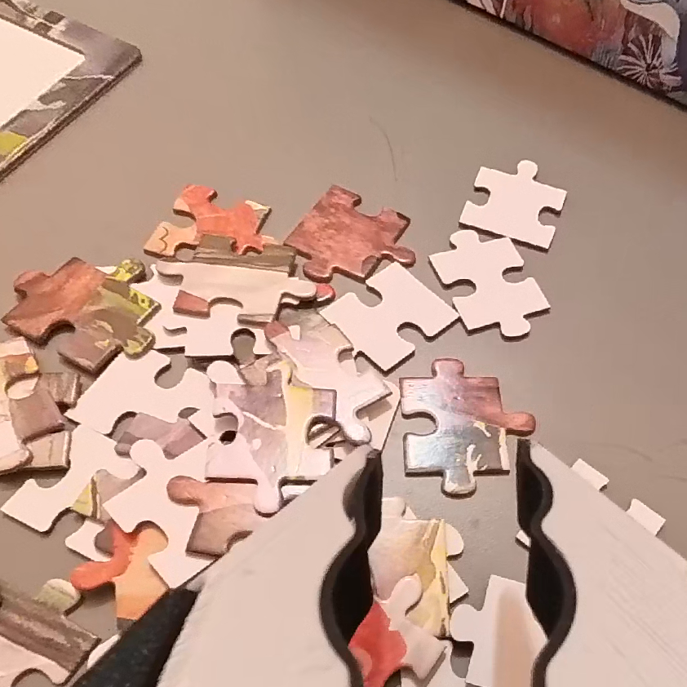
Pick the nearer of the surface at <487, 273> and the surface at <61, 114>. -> the surface at <487, 273>
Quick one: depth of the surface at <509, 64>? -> 0.312 m
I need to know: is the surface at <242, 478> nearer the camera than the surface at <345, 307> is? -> yes
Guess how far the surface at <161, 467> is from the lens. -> 0.189 m
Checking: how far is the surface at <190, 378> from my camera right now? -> 0.213 m
